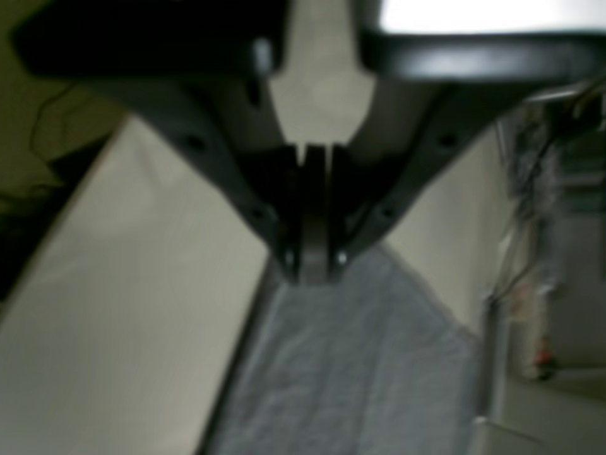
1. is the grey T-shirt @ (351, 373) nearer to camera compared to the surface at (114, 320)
No
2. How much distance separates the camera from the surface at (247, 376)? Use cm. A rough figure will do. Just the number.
20
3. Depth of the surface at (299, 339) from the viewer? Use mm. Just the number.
234
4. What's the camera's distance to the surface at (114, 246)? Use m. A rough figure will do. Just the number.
0.15
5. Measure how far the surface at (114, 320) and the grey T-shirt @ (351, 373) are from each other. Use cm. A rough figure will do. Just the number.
20
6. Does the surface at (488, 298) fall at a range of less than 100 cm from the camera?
Yes
